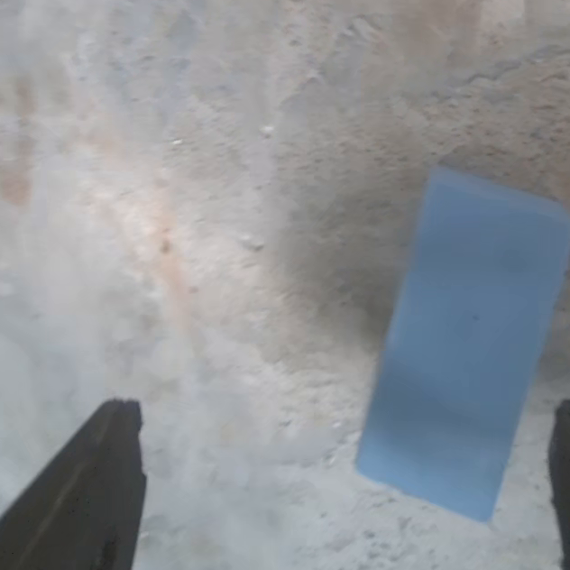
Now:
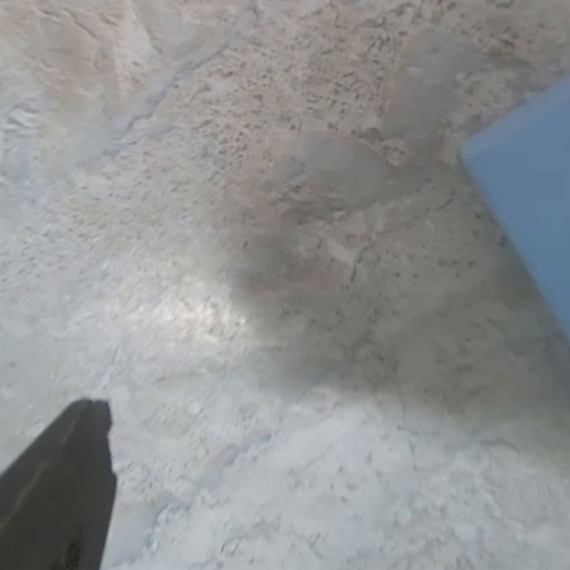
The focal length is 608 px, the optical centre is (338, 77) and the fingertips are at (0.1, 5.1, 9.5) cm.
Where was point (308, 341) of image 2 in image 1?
[564, 338]
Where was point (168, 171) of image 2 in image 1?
[490, 135]
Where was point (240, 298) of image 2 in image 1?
[513, 276]
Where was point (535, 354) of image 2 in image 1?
out of view
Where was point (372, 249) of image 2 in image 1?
out of view
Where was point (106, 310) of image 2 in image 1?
[374, 236]
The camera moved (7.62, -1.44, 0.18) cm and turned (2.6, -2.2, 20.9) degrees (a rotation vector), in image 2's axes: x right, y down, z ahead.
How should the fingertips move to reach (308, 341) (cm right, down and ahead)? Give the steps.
Match in image 1: (564, 338)
Lens distortion: small
Without the rotation = (564, 338) rotated by (-2.6, 2.2, -20.9) degrees = (681, 269)
Parallax in x = 681 - 308 = 373 px
Pixels from centre = 681 - 338 = 343 px
Depth = (focal length · move right - pixels from centre · move ahead) / parallax = (608 · 7.62 - 343 · 0.18) / 373 = (4632.96 - 61.74) / 373 = 4571.22 / 373 = 12.3 cm
Right of the camera ≈ -0.6 cm
Down from the camera ≈ 5.0 cm
Offset = (right, down, depth) - fingertips = (-0.6, 5.0, 12.3) - (0.1, 5.1, 9.5) = (-0.7, -0.1, 2.8) cm
Between the fingers? no
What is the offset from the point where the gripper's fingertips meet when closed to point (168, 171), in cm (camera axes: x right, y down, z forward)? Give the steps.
Match in image 1: (490, 135)
Lens distortion: small
Without the rotation = (490, 135) rotated by (-2.6, 2.2, -20.9) degrees = (531, 100)
Parallax in x = 531 - 168 = 363 px
Pixels from centre = 531 - 338 = 193 px
Depth = (focal length · move right - pixels from centre · move ahead) / parallax = (608 · 7.62 - 193 · 0.18) / 363 = (4632.96 - 34.74) / 363 = 4598.22 / 363 = 12.7 cm
Right of the camera ≈ -3.5 cm
Down from the camera ≈ 1.8 cm
Offset = (right, down, depth) - fingertips = (-3.5, 1.8, 12.7) - (0.1, 5.1, 9.5) = (-3.6, -3.3, 3.2) cm
Between the fingers? no
